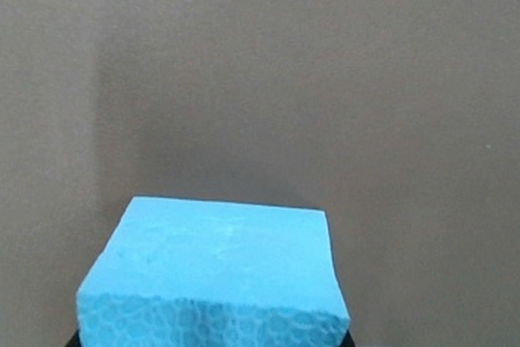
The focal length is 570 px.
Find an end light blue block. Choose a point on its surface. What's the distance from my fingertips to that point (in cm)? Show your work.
Where the fingertips would meet: pixel (216, 316), depth ~ 16.4 cm
End light blue block: pixel (213, 309), depth ~ 11.8 cm
Forward = object depth - fingertip depth = 11.8 - 16.4 = -4.6 cm
Right of the fingertips ~ 0.2 cm
Down from the fingertips ~ -1.8 cm
Straight-line distance = sqrt(forward**2 + right**2 + down**2) = sqrt((-4.6)**2 + 0.2**2 + (-1.8)**2) = 4.9 cm
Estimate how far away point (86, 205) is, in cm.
17.7
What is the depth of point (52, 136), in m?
0.173
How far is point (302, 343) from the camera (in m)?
0.119
